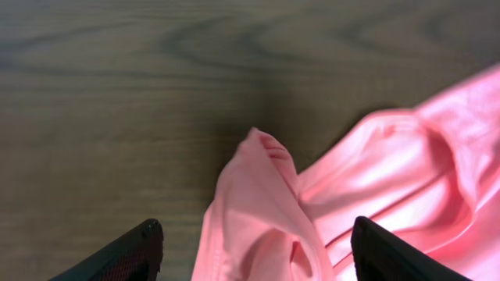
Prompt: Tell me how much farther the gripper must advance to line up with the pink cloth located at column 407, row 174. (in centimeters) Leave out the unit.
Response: 12.1

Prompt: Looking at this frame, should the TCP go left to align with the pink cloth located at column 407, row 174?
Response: No

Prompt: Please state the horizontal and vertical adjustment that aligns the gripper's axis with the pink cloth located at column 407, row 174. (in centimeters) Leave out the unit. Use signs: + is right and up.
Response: (14.1, -5.5)

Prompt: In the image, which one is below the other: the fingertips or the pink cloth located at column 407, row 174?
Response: The fingertips

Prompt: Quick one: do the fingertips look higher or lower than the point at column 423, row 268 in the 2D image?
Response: Higher

